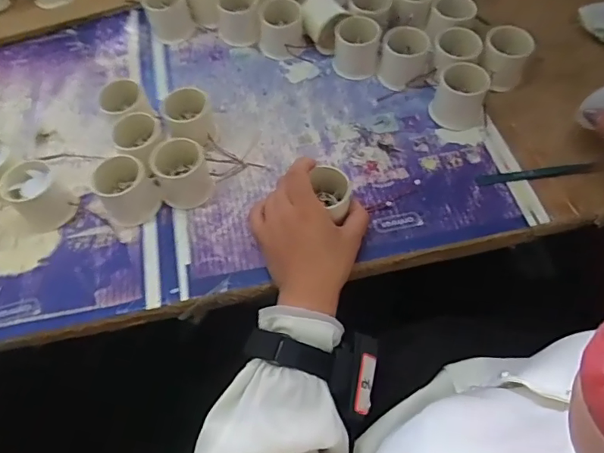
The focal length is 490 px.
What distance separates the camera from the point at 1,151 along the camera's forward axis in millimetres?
515

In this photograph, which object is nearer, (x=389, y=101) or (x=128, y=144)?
(x=128, y=144)

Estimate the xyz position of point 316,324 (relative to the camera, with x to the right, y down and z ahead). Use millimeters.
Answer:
(12, 79, 398)

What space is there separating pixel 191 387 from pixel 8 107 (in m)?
0.658

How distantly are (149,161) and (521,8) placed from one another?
0.533m

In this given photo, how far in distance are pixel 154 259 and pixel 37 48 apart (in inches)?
15.31

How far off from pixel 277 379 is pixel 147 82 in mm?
424

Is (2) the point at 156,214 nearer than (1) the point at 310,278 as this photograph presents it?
No

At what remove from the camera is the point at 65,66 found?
2.068ft

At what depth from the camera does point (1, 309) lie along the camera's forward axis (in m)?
0.461

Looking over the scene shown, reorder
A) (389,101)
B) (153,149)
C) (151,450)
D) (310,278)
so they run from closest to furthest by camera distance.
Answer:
(310,278), (153,149), (389,101), (151,450)

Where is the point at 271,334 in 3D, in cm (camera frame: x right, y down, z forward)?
(-2.4, 8.7, 39.6)

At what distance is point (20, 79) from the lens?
633 mm

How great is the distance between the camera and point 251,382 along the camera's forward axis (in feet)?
1.276

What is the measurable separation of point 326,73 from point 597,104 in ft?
0.976

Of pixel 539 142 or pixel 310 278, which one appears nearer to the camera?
pixel 310 278

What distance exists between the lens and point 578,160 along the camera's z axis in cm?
51.5

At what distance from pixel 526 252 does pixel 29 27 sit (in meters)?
0.702

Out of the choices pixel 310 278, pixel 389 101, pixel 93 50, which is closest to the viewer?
pixel 310 278

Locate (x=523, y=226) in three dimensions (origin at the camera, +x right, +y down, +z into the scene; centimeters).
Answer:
(21.7, 0.0, 48.3)

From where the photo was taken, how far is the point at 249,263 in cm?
47.5

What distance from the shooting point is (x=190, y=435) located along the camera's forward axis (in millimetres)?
1026

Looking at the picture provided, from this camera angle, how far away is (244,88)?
60.5 centimetres
